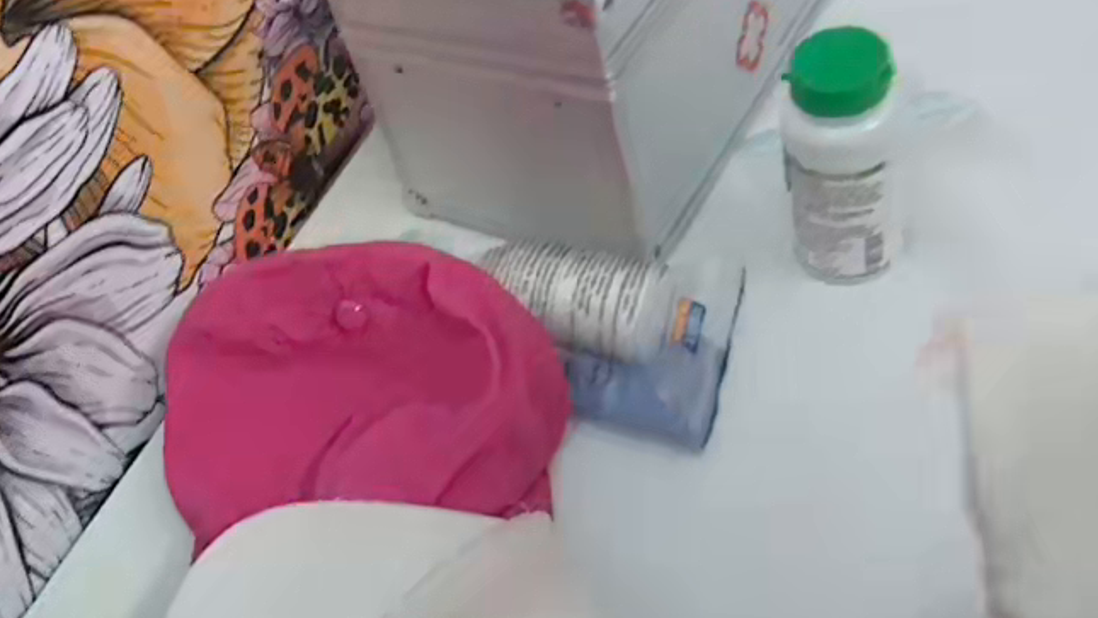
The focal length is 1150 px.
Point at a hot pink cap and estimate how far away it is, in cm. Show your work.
Position in the image: (365, 378)
Edge pixels: (170, 407), (561, 366)
Span in pixels = √((561 − 170)² + (407 − 366)²) = 393 px
Actual span ≈ 18.8 cm
Depth = focal length × actual span ÷ span in pixels = 1150 × 18.8 ÷ 393 = 55.0 cm
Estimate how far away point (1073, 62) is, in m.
0.574
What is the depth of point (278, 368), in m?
0.545
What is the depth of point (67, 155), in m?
0.559
